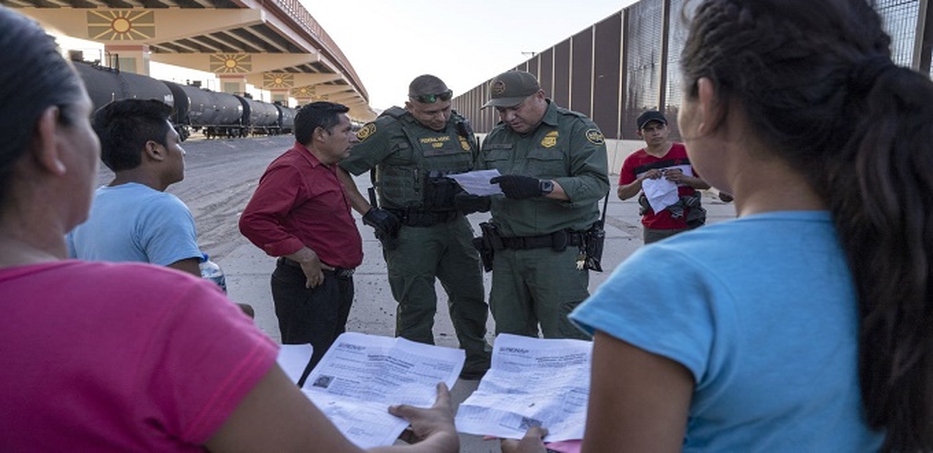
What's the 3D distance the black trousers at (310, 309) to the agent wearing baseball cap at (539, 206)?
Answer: 1.31 meters
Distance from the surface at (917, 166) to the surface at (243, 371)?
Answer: 1.61 meters
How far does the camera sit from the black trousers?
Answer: 4.60 meters
